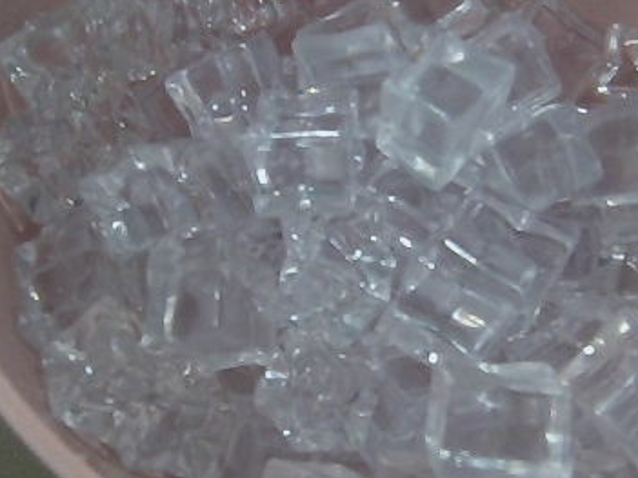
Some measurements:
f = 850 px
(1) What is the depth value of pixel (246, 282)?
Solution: approximately 17.8 cm
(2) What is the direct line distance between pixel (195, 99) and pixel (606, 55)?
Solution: approximately 10.9 cm
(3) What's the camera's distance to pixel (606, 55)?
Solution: approximately 22.6 cm
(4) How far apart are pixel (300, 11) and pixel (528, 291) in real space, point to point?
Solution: approximately 9.6 cm
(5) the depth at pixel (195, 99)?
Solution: approximately 20.2 cm
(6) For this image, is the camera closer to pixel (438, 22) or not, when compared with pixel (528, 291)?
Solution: no
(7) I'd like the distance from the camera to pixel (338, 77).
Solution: approximately 20.3 cm
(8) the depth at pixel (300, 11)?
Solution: approximately 22.3 cm
